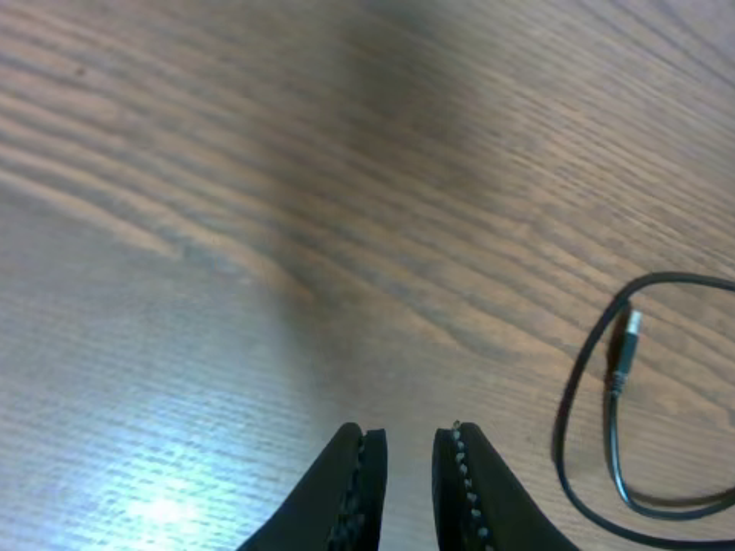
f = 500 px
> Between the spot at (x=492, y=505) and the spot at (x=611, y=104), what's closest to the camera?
The spot at (x=492, y=505), it seems.
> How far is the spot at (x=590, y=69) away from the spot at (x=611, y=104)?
roughly 22 mm
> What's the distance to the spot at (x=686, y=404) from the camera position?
Approximately 257 mm.
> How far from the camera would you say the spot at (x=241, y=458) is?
It's about 217 mm away.
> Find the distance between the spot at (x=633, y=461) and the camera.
The camera is 249 mm from the spot at (x=633, y=461).
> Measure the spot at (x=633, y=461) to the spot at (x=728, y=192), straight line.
approx 164 mm
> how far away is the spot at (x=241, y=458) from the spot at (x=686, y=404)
Estimated: 232 mm.
